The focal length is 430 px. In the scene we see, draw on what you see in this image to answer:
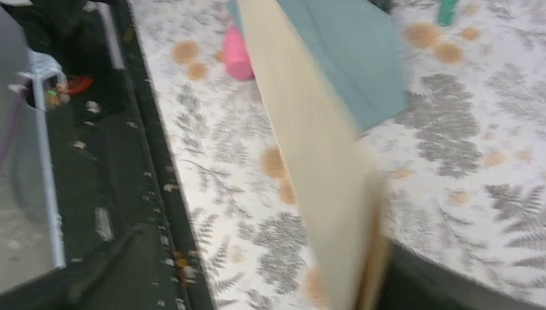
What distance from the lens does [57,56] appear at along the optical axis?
53.7cm

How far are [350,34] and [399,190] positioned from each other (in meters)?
0.20

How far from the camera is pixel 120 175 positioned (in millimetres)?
505

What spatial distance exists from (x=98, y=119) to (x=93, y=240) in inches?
6.43

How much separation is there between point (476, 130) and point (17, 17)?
522mm

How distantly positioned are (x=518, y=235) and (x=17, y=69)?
677mm

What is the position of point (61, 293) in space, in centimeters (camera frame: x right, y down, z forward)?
(-4.2, 2.8, 8.2)

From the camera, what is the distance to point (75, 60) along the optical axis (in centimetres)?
54.8

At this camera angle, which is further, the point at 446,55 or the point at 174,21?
the point at 174,21

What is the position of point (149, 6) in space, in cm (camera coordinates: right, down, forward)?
(-18.3, -21.9, 63.4)

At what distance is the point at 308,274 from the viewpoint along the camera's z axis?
16.58 inches

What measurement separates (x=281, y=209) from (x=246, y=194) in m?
0.04

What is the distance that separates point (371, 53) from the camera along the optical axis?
51.0 cm

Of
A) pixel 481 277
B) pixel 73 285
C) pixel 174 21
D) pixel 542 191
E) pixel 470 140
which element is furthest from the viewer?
pixel 174 21

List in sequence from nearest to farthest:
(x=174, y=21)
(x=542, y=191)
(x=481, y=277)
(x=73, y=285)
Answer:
(x=73, y=285) < (x=481, y=277) < (x=542, y=191) < (x=174, y=21)

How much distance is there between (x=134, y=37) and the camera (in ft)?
2.01

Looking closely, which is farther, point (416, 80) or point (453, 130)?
point (416, 80)

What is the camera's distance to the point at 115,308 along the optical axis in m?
0.11

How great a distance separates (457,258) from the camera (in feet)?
1.34

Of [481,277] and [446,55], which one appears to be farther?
[446,55]

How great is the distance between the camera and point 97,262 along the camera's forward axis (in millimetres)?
102

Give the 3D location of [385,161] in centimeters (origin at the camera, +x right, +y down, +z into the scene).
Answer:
(12.1, 0.7, 46.5)

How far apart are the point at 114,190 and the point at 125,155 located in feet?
0.15
